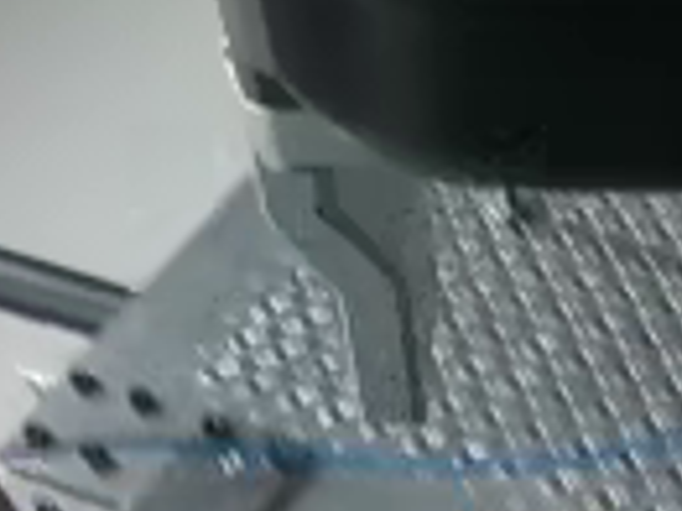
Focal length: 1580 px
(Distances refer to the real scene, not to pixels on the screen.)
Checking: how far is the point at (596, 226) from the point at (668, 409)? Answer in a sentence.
The distance from the point at (596, 226) to the point at (668, 409) is 11.0 cm.
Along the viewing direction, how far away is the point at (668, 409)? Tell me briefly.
The point at (668, 409) is at a depth of 59.8 cm.
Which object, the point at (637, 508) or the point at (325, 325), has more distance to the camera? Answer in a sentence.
As for the point at (637, 508) and the point at (325, 325), the farther away is the point at (325, 325).
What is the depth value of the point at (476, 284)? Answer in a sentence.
The point at (476, 284) has a depth from the camera of 67.0 cm.
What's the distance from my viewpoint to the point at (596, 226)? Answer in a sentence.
The distance between the camera and the point at (596, 226) comes out to 68.0 cm.
